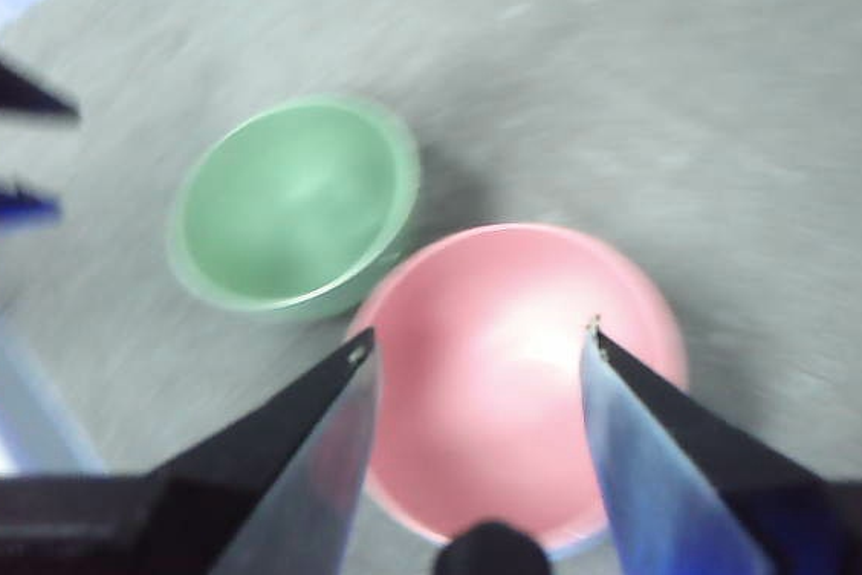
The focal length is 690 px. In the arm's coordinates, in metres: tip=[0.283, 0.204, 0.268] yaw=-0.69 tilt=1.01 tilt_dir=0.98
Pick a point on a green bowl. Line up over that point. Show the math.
Green bowl: pixel (291, 217)
Going straight down, the gripper lands at: (541, 530)
Offset right in the picture ≈ -0.171 m
Offset up in the picture ≈ 0.219 m
Picture right, in the arm's axes = (cos(yaw), sin(yaw)) = (cos(-0.69), sin(-0.69)) = (0.771, -0.637)
Picture up, in the arm's axes = (-sin(yaw), cos(yaw)) = (0.637, 0.771)
Move = offset right × picture right + offset up × picture up = -0.171 × (0.771, -0.637) + 0.219 × (0.637, 0.771) = (0.008, 0.278) m
Goal = tip + move = (0.283, 0.204) + (0.008, 0.278) = (0.291, 0.482) m
Distance to move = √(0.008² + 0.278²) = 0.278 m
Lined up before the move (within 0.02 m)? 0.278 ≥ 0.02, so no
